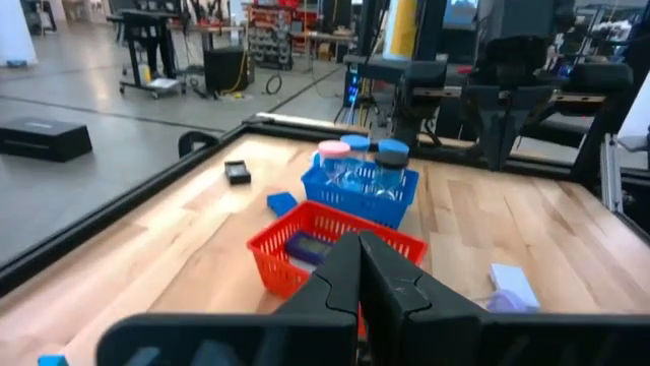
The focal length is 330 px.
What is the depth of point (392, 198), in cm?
43.8
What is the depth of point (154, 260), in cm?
36.7
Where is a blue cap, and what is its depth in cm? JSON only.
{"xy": [358, 141], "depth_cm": 47.5}
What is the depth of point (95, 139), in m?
2.765
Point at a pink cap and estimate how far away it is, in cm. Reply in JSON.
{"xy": [332, 148], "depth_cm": 44.3}
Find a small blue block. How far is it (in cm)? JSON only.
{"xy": [280, 201], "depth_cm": 47.7}
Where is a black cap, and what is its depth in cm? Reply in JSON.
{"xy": [389, 159], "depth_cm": 42.0}
